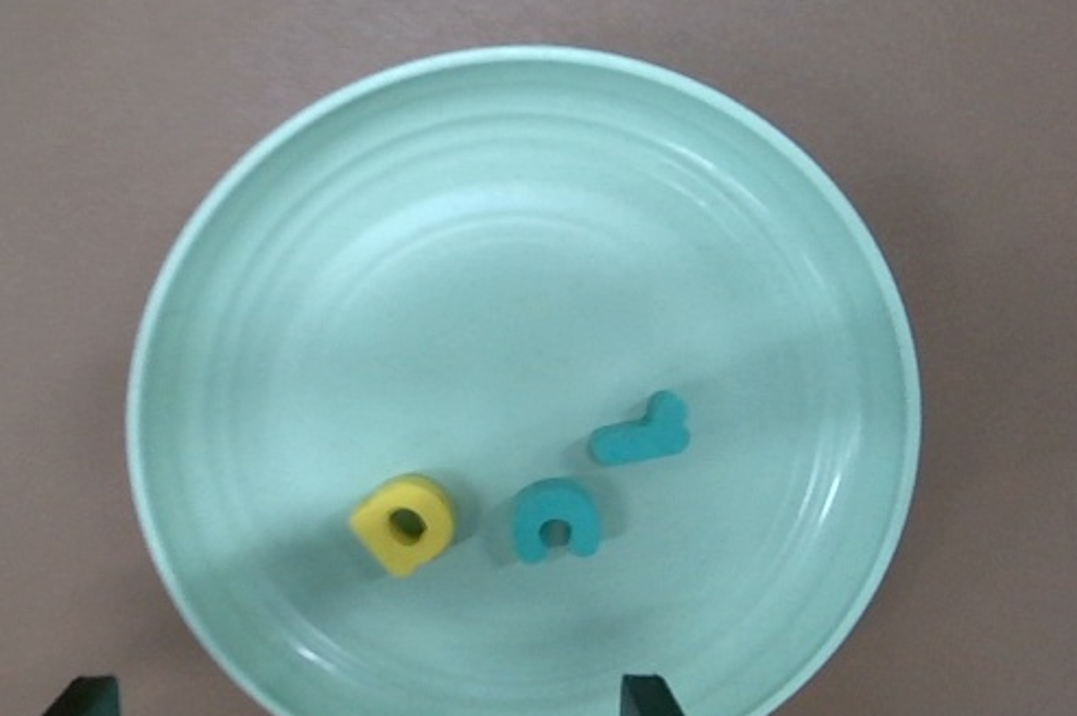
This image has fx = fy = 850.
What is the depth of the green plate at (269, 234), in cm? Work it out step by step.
True size ≈ 19.5 cm
Edge pixels: (151, 550), (895, 287)
Size in pixels = √((895 - 151)² + (550 - 287)²) = 789 px
Distance = focal length × true size / size in pixels = 850 × 19.5 / 789 = 21.0 cm
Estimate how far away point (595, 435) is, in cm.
22.9
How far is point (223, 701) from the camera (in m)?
0.265
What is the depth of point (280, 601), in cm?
23.9
